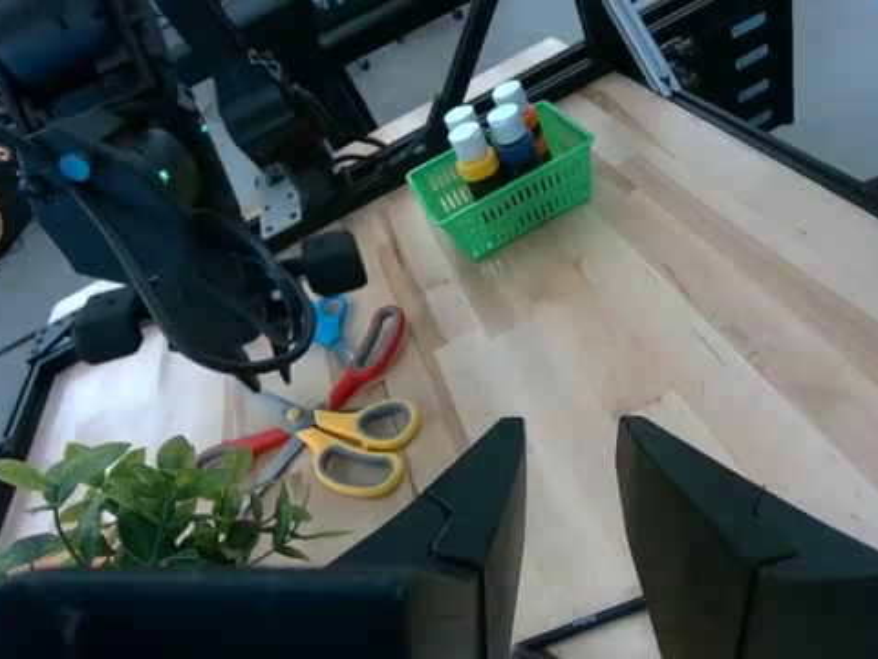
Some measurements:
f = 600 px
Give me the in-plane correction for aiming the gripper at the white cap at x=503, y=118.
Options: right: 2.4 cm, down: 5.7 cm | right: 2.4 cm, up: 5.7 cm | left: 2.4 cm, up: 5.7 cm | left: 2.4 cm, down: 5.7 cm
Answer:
left: 2.4 cm, up: 5.7 cm
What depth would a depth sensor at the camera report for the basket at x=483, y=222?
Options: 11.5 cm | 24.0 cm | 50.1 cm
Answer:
50.1 cm
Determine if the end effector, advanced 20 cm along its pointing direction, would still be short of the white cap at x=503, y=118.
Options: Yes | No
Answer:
Yes
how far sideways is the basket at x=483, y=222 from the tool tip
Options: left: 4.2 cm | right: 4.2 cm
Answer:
left: 4.2 cm
